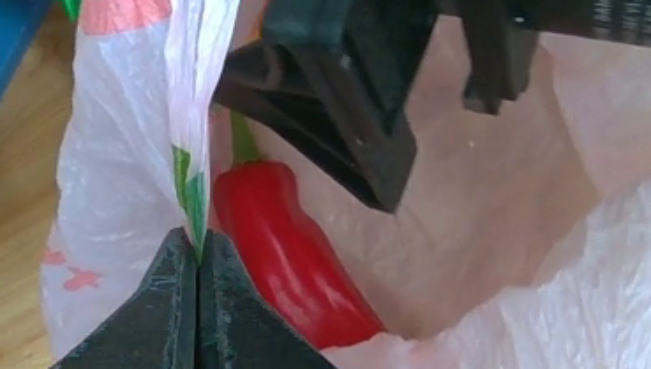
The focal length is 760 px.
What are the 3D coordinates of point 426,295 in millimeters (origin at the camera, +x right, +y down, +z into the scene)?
(40, 46, 332)

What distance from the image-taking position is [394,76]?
0.172 m

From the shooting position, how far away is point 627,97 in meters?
0.309

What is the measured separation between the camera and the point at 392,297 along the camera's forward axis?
0.332 meters

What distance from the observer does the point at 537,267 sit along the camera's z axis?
323mm

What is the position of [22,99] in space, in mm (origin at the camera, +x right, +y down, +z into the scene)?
(-152, -42, 362)

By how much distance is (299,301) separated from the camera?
303 mm

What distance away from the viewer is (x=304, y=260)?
0.307 m

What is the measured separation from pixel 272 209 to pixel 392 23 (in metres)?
0.159

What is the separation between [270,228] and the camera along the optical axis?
307 mm

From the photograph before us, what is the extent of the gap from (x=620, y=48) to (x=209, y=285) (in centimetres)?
24.3

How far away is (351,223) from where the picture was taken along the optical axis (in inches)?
13.09

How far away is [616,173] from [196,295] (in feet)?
0.809

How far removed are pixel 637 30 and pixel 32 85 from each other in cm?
28.4

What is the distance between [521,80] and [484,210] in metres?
0.135

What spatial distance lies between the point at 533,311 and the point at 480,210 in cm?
4.8

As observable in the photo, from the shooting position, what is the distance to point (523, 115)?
32.9 cm

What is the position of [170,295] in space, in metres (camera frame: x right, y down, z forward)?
(-0.022, 0.016, 0.105)
